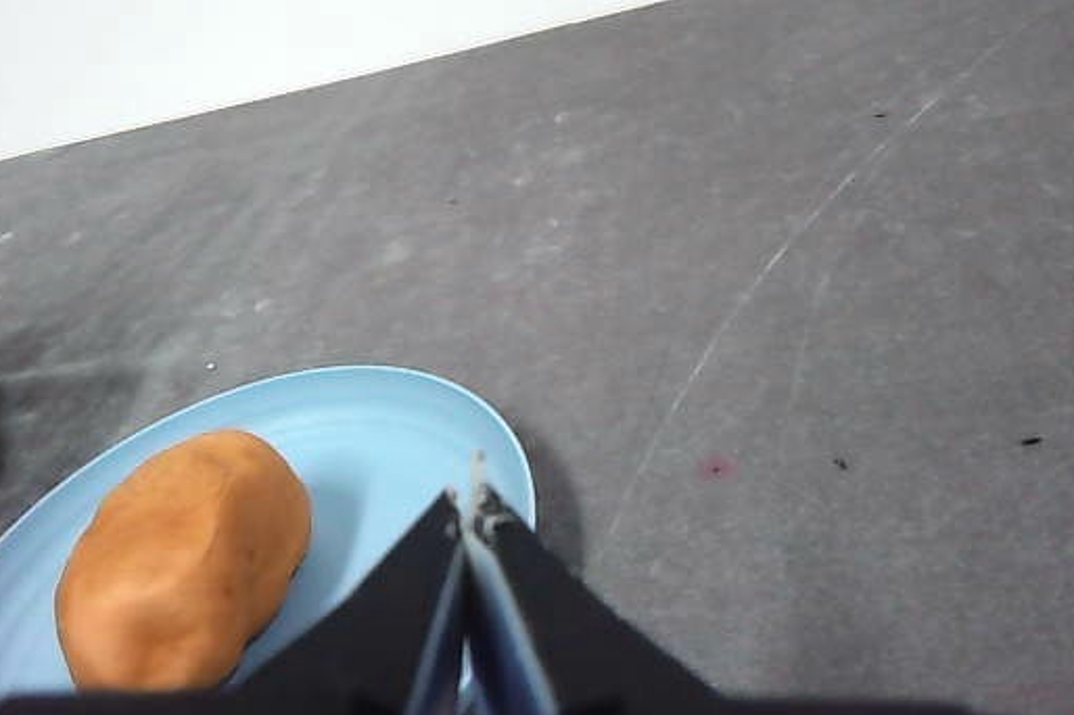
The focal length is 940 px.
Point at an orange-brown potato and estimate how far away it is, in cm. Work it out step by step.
Location: (176, 573)
Endpoints: (96, 516), (266, 622)
Apparent size = √((266 − 96)² + (622 − 516)²) = 200 px
Real size ≈ 5.8 cm
Distance from the camera = focal length × real size ÷ apparent size = 940 × 5.8 ÷ 200 = 27.3 cm
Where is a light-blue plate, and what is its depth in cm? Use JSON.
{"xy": [377, 437], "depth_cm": 35.4}
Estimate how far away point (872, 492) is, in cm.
27.5
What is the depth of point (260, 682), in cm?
7.9
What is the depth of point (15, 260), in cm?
64.6
